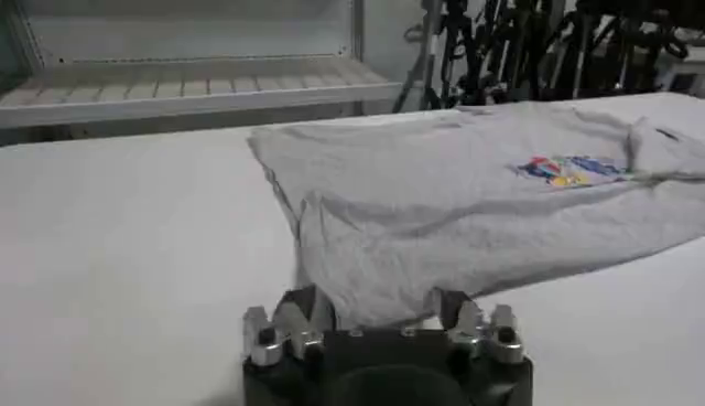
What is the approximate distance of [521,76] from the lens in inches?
54.39

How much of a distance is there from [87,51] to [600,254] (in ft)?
4.152

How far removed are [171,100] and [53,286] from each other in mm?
657

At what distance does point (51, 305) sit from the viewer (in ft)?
0.769

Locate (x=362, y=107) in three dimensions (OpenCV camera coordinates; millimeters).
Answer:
(35, -378, 1377)

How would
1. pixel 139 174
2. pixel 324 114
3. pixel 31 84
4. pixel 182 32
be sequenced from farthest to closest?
pixel 324 114 > pixel 182 32 > pixel 31 84 > pixel 139 174

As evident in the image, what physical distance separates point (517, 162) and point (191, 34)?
3.364 ft

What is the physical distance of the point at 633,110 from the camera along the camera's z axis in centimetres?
65.8

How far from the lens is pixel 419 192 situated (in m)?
0.373

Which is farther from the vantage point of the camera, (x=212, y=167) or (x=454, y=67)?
(x=454, y=67)

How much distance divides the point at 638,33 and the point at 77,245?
5.675ft

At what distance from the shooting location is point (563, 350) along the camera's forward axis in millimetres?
220

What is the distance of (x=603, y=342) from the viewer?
226 mm

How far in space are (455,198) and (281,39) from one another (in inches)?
39.53

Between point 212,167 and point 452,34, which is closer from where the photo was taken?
point 212,167

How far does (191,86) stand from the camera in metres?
0.892

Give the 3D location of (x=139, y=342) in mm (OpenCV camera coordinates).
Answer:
(-127, 80, 214)

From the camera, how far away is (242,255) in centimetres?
28.3

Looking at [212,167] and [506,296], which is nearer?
[506,296]

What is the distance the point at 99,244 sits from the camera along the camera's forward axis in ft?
0.940

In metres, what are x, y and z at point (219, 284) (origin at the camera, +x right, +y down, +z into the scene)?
(-0.095, 0.054, 0.256)

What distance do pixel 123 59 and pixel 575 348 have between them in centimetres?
125.2

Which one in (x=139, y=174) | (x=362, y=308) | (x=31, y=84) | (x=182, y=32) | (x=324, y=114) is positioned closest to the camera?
(x=362, y=308)
